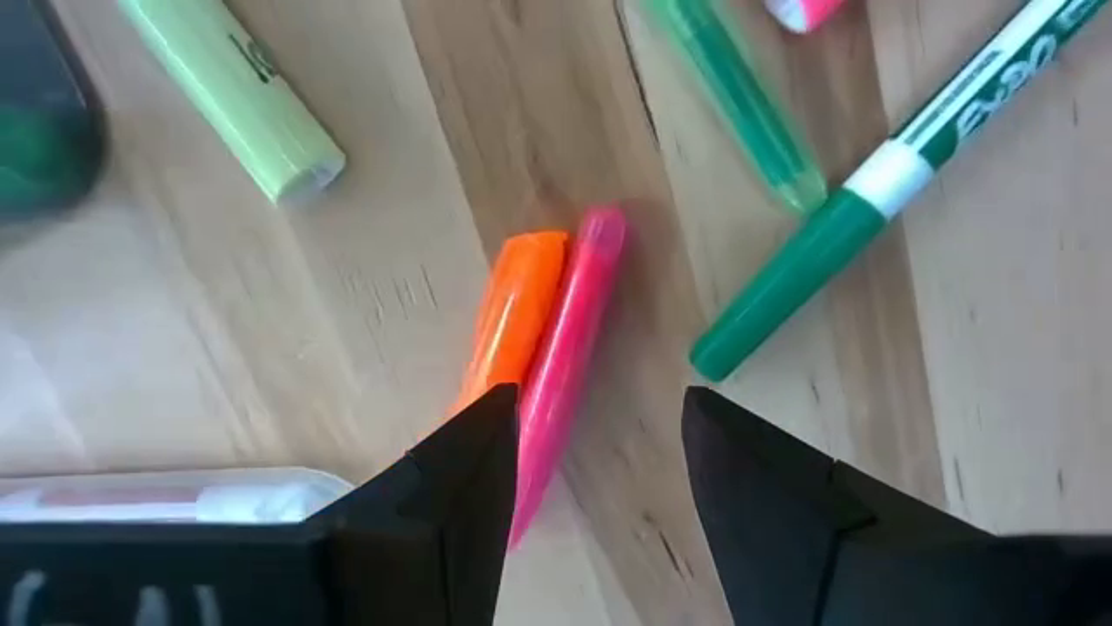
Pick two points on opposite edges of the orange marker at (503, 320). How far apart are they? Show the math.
True size ~ 1.6 cm
Edges: (478, 313), (545, 332)
Size in the image = sqrt((545 - 478)**2 + (332 - 313)**2) = 70 px
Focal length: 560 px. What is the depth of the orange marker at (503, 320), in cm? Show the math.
Depth = focal length * true size / size in the image = 560 * 1.6 / 70 = 12.8 cm
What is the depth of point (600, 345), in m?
0.131
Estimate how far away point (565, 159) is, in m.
0.122
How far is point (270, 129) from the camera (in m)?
0.115
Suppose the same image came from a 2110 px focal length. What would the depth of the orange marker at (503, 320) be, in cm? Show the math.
Depth = focal length * true size / size in the image = 2110 * 1.6 / 70 = 48.2 cm
